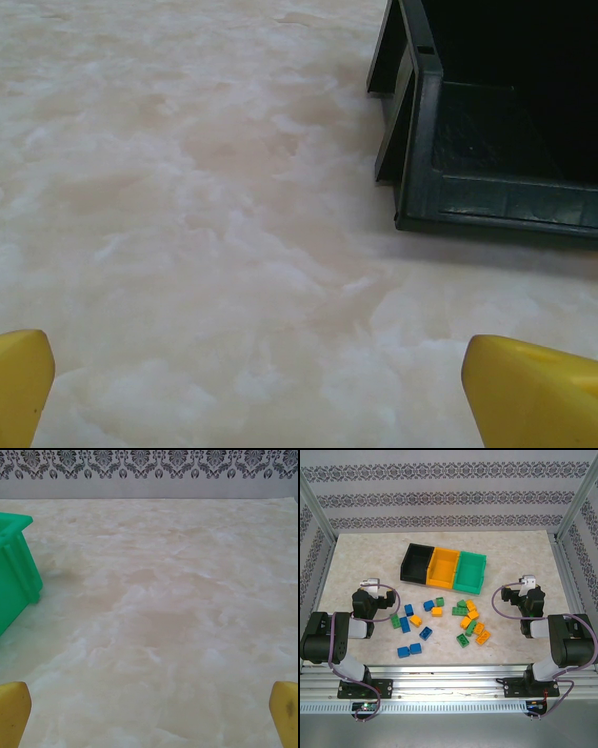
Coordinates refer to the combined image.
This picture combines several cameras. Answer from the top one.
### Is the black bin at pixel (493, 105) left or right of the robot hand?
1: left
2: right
2

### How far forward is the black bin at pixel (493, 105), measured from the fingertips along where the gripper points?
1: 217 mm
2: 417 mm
1

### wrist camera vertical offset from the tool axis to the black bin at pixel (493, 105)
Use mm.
8 mm up

